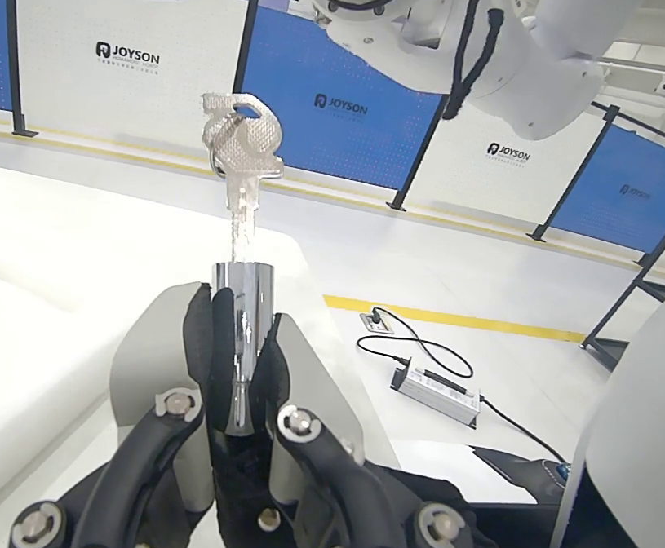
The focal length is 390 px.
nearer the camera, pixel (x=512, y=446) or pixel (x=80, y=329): Pixel (x=80, y=329)
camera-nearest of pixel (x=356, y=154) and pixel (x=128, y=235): Pixel (x=128, y=235)
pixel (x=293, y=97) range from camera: 2.81 metres
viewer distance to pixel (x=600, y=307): 2.82 metres
